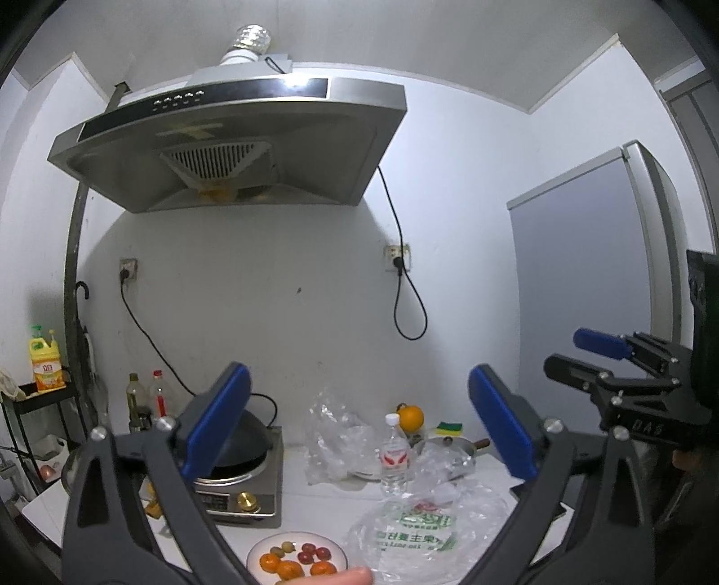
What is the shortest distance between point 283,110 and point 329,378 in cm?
77.0

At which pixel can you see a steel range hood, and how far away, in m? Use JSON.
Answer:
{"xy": [233, 144], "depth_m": 0.579}

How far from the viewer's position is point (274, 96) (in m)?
0.380

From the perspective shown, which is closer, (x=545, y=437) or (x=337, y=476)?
(x=545, y=437)

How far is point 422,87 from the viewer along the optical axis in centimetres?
103.5

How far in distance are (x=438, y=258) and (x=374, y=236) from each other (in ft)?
0.813

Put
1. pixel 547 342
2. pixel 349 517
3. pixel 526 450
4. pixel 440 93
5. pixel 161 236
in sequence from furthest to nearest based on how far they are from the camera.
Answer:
pixel 440 93 → pixel 161 236 → pixel 547 342 → pixel 349 517 → pixel 526 450

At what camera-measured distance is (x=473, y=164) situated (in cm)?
103.7

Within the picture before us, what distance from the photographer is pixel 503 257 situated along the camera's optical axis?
3.355 ft

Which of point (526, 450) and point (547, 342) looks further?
point (547, 342)

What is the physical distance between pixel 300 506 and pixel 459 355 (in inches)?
29.31

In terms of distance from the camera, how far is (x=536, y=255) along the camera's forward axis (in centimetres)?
69.6

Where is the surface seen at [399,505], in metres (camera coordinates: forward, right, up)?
(0.462, 0.092, -0.468)

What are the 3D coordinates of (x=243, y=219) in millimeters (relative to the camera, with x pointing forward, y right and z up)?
(863, -388, 243)

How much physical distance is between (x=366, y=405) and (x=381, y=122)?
0.835 m

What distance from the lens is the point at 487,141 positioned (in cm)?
106.6

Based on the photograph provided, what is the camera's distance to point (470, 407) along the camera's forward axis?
952mm

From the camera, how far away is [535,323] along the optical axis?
70.8cm
